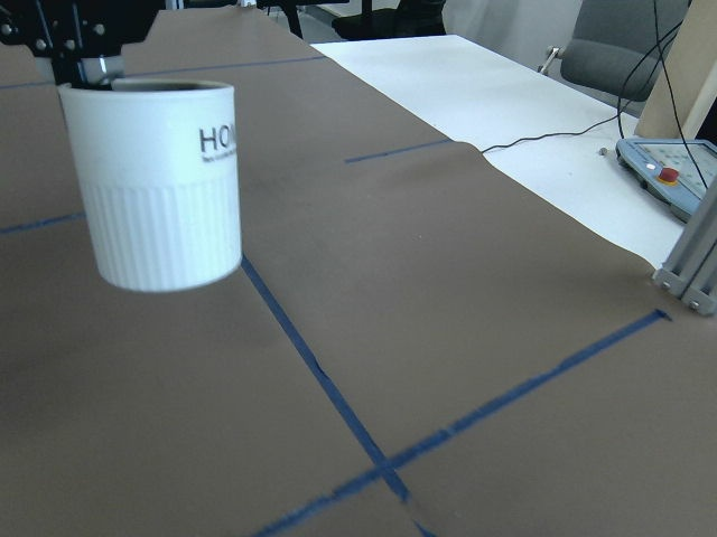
[INFO] pixel 214,378 depth estimate: 410mm
[INFO] closest between pixel 594,382 and pixel 140,250: Pixel 140,250
[INFO] sensor-to-pixel 556,387 distance: 438mm
[INFO] depth at pixel 652,168: 945mm
[INFO] pixel 186,486 distance to camera: 340mm
